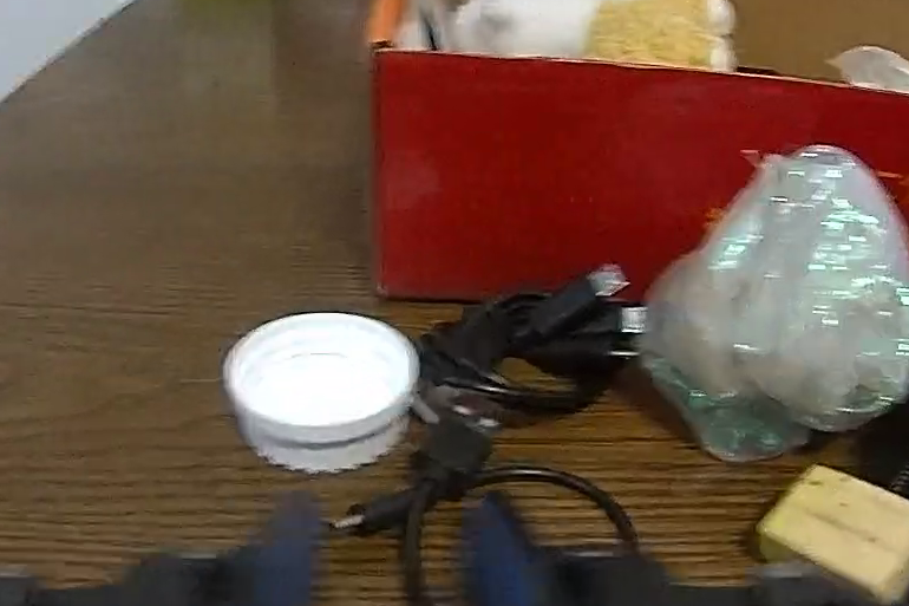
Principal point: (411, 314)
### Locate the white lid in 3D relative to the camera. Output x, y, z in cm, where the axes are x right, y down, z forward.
(-1.7, 2.0, 19.0)

